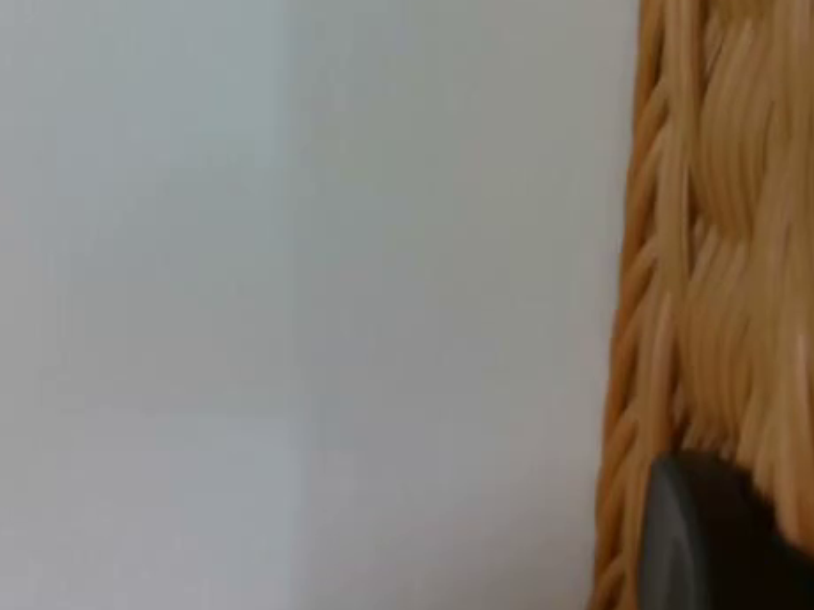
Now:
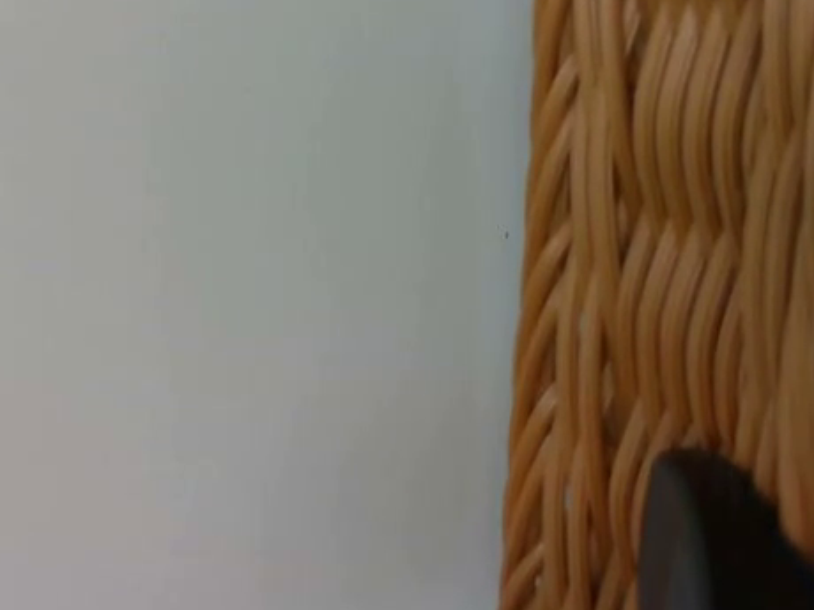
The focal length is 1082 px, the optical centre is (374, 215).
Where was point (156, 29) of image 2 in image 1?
out of view
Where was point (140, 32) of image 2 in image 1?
out of view
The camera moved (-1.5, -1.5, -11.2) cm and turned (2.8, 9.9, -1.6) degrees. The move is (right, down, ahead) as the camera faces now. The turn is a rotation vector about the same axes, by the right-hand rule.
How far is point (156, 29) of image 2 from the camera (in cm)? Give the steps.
In image 1: out of view, so can't triangulate
Estimated depth ≈ 22.6 cm
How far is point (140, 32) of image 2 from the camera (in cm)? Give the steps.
In image 1: out of view, so can't triangulate
Estimated depth ≈ 22.5 cm
